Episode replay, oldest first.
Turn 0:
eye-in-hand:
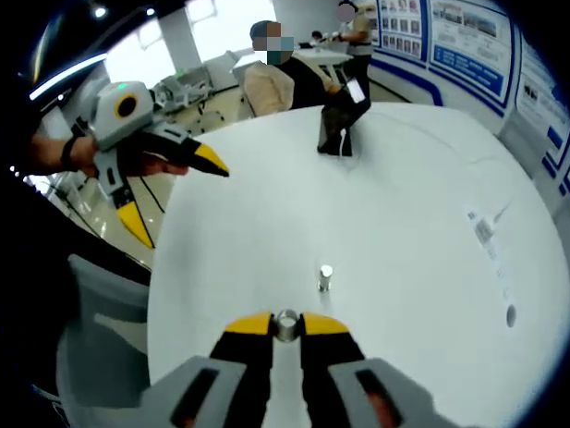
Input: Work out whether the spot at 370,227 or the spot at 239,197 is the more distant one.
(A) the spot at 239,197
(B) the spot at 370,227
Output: (A) the spot at 239,197
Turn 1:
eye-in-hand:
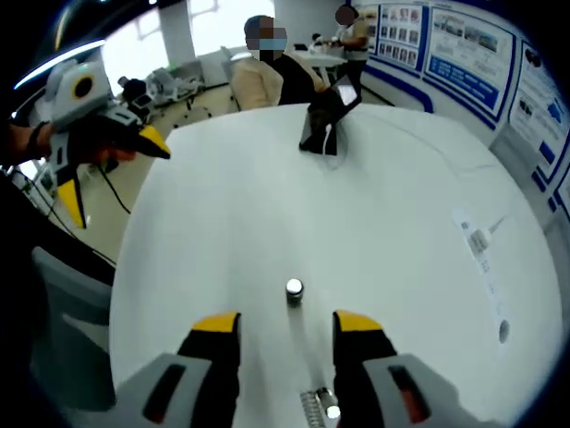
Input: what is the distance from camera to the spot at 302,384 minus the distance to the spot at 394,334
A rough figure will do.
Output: -2 cm
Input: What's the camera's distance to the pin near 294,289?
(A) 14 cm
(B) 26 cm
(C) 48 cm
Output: (A) 14 cm
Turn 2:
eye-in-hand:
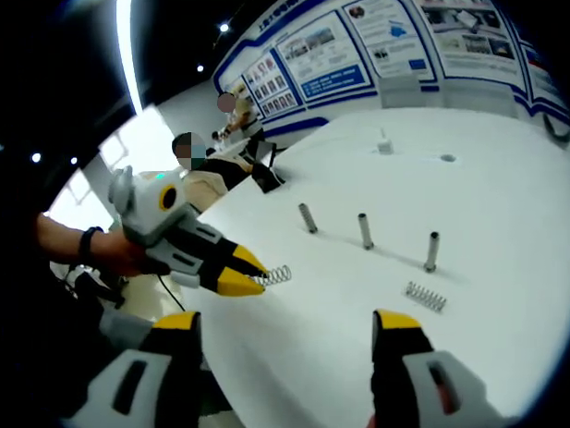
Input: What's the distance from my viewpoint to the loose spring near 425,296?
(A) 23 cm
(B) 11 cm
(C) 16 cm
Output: (C) 16 cm
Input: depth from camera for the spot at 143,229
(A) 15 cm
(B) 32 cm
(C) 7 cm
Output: (A) 15 cm
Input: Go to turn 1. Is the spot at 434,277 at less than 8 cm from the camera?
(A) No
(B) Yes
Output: (A) No
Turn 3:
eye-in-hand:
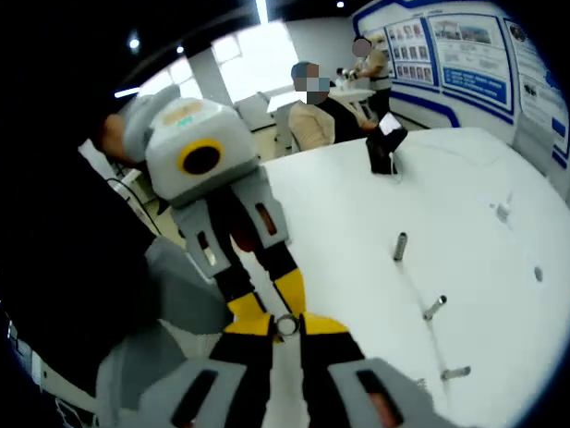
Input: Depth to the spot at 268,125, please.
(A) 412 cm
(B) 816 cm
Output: (A) 412 cm
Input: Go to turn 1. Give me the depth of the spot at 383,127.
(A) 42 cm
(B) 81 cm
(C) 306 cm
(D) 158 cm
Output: (A) 42 cm
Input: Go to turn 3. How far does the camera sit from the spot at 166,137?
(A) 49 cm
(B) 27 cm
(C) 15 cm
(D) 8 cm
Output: (D) 8 cm
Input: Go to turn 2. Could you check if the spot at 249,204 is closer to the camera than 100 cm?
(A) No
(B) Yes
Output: (B) Yes
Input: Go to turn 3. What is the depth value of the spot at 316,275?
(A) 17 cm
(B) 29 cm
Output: (B) 29 cm
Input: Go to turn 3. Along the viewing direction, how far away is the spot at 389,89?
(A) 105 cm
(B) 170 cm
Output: (B) 170 cm
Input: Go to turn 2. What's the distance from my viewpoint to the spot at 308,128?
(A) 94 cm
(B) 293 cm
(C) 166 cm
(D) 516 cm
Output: (B) 293 cm
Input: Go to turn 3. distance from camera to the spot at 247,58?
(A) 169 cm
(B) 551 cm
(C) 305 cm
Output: (C) 305 cm
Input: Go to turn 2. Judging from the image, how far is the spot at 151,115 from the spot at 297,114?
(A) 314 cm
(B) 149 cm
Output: (A) 314 cm
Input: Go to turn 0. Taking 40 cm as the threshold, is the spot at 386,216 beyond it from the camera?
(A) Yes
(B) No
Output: (B) No
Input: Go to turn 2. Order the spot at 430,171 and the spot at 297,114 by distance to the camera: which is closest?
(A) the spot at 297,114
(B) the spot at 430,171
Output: (B) the spot at 430,171
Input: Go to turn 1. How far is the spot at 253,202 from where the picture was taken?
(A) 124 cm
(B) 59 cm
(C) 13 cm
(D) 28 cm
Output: (D) 28 cm
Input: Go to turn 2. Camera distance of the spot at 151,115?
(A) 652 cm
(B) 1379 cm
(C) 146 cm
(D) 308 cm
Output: (D) 308 cm
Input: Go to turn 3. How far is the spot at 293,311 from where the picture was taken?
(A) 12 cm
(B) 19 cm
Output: (A) 12 cm
